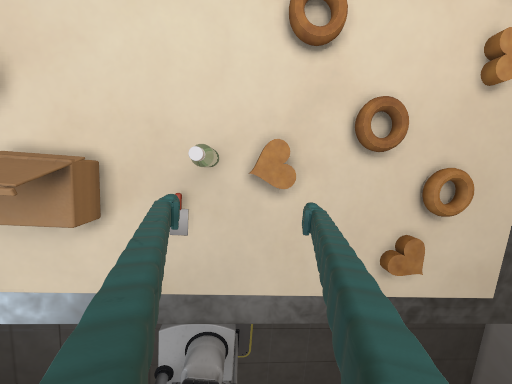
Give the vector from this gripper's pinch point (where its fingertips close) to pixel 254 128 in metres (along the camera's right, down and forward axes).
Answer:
(0.017, -0.212, 0.226)

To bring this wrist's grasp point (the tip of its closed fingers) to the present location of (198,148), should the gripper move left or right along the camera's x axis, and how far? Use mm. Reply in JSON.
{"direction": "left", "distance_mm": 89}

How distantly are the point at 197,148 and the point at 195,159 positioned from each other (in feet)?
0.07

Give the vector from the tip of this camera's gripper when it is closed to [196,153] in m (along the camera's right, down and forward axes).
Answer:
(-0.093, -0.107, 0.057)

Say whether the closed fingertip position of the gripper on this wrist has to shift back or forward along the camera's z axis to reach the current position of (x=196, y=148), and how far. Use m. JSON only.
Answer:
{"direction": "forward", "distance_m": 0.056}

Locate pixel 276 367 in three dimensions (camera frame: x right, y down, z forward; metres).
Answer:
(0.179, 1.536, 1.640)

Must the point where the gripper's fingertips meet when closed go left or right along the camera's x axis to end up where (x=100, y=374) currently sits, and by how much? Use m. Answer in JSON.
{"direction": "left", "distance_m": 0.018}

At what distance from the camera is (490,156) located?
0.60m

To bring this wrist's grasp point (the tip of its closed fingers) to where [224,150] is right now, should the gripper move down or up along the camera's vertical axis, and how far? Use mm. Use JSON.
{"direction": "up", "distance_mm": 150}

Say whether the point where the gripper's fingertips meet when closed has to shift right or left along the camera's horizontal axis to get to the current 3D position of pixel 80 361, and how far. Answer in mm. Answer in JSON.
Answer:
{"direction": "left", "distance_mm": 25}

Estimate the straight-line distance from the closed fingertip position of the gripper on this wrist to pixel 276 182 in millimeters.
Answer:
238

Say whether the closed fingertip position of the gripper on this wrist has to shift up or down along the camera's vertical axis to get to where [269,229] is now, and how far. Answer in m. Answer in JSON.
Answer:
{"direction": "down", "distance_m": 0.081}

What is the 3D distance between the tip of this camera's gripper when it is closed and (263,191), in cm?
25.8

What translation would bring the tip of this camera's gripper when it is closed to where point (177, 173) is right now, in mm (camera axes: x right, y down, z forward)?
(-199, -85, 225)

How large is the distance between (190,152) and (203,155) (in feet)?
0.08

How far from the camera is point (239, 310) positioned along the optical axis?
0.61 metres

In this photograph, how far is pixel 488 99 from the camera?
57.2 cm

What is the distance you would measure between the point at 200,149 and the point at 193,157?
0.02 m

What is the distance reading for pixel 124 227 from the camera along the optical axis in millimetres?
533

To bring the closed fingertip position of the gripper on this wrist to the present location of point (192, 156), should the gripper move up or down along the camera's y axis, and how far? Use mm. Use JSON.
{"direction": "up", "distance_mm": 101}
